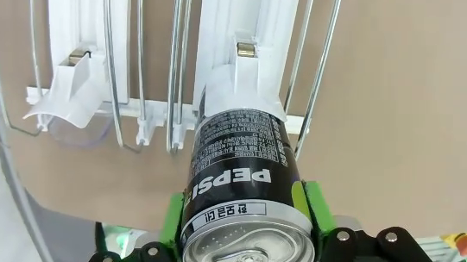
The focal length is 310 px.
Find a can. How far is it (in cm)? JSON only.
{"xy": [246, 241], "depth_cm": 10.8}
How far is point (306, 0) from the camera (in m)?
0.210
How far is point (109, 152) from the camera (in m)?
0.275
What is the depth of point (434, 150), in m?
0.287
